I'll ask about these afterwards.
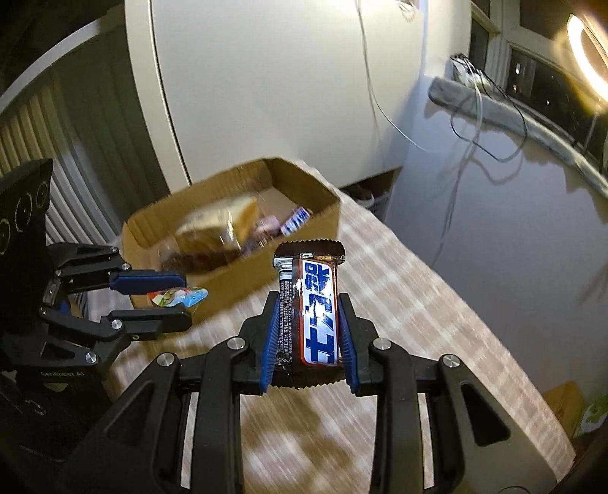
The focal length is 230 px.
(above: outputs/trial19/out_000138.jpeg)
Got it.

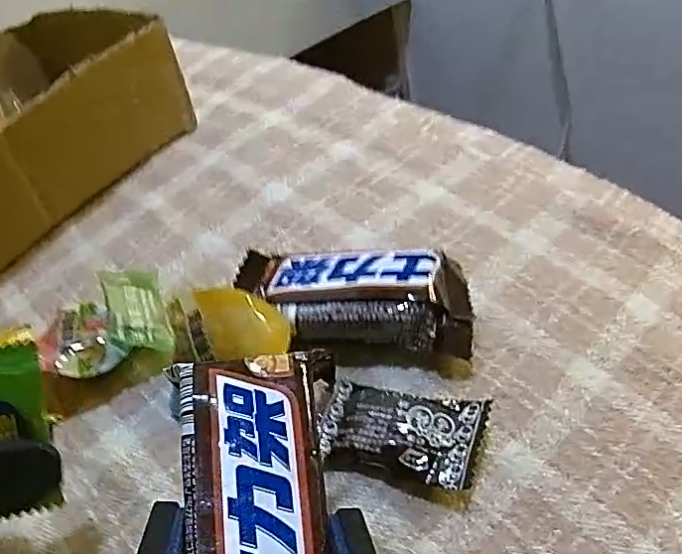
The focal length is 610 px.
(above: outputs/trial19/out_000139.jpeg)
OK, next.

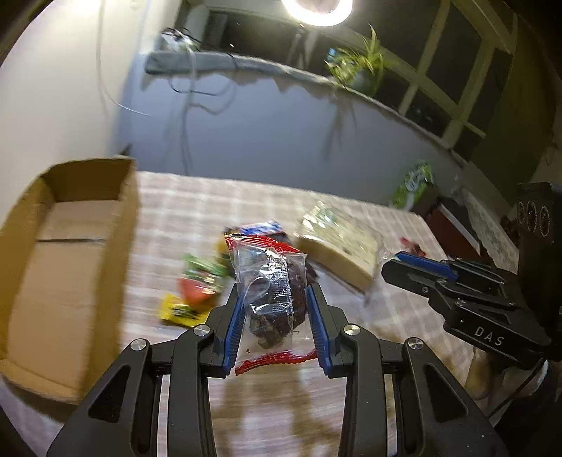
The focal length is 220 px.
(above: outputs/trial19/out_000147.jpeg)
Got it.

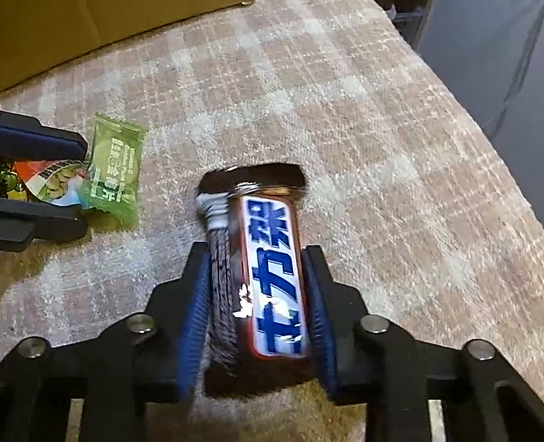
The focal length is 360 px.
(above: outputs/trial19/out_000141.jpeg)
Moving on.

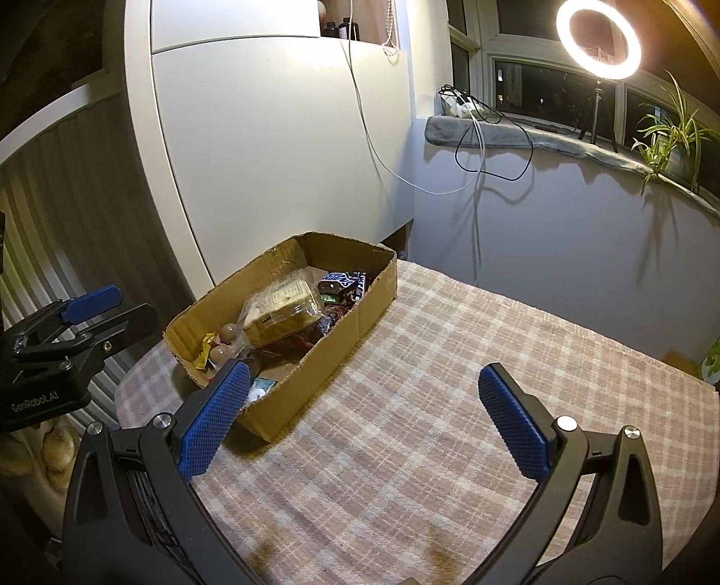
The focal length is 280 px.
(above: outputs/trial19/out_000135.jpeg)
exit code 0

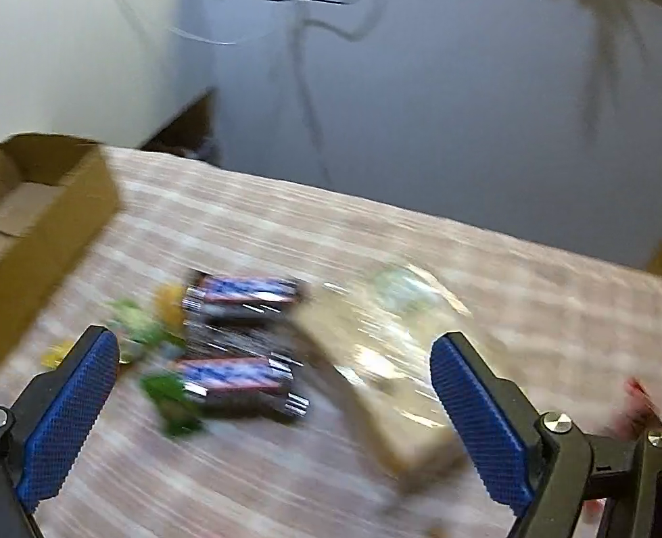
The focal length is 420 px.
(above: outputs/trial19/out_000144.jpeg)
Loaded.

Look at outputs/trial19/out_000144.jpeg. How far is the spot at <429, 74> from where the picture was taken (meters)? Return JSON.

{"answer_m": 0.605}

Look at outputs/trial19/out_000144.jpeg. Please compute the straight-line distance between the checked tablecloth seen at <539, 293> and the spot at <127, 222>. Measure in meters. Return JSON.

{"answer_m": 0.331}

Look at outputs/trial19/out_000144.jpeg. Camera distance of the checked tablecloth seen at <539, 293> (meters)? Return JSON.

{"answer_m": 0.273}

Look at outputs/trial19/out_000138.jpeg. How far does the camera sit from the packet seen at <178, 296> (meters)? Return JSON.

{"answer_m": 0.125}

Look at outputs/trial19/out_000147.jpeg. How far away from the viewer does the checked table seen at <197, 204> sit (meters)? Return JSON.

{"answer_m": 0.276}

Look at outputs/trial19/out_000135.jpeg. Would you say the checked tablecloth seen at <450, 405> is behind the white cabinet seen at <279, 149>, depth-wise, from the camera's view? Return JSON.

{"answer": false}

